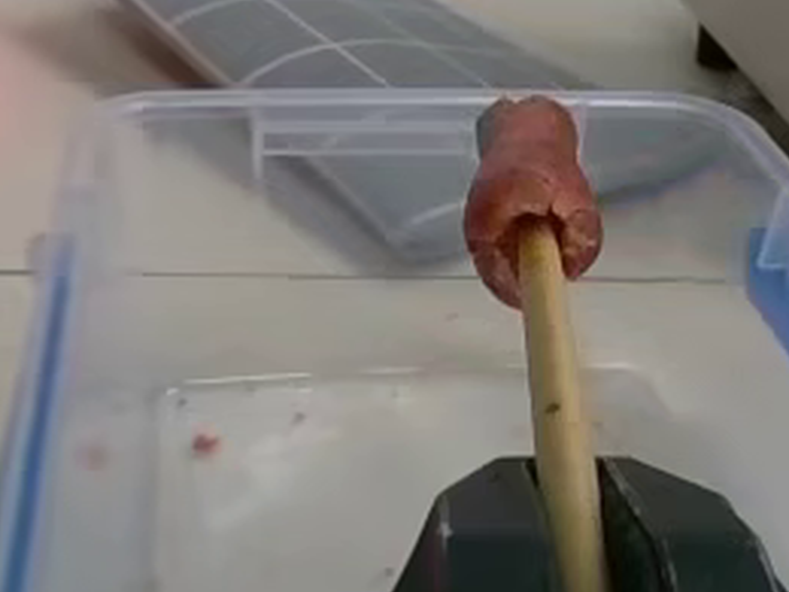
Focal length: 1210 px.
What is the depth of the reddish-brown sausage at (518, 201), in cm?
13.9
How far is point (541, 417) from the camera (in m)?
0.10
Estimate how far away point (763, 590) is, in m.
0.07
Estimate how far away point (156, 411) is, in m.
0.26
